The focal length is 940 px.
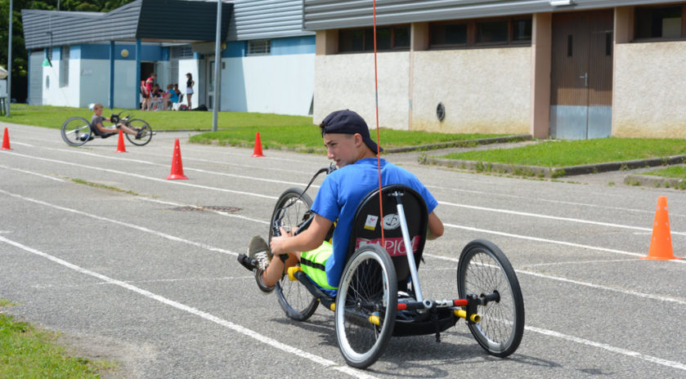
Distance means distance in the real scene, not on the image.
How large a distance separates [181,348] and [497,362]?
1919 mm

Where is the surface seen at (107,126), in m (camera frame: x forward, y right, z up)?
(35.09, -8.76, 2.36)

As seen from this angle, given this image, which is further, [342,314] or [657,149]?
[657,149]

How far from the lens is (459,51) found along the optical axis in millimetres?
28844

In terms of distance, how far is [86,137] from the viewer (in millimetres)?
25625

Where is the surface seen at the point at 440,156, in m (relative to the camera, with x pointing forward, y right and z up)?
(21.72, 2.24, 0.76)

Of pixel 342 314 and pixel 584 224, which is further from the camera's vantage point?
pixel 584 224

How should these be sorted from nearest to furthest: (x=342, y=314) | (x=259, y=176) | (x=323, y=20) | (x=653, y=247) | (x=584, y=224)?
(x=342, y=314)
(x=653, y=247)
(x=584, y=224)
(x=259, y=176)
(x=323, y=20)

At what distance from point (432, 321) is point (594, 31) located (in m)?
21.3

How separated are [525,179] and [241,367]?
44.2 feet

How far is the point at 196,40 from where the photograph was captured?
47562mm

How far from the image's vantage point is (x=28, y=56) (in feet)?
213

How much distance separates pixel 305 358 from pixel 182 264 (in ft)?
10.9

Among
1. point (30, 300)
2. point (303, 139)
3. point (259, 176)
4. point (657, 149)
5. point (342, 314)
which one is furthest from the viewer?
point (303, 139)

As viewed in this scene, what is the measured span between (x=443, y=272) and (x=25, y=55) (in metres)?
66.1

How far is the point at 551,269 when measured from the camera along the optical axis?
862cm

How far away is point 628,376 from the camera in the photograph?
5.29 metres

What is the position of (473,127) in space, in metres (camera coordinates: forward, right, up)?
(28.48, 3.93, 1.86)

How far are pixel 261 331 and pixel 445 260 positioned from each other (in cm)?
314

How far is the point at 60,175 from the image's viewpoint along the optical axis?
682 inches

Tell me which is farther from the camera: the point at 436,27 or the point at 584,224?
the point at 436,27

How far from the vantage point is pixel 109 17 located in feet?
160

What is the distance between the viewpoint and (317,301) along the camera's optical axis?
6.37m
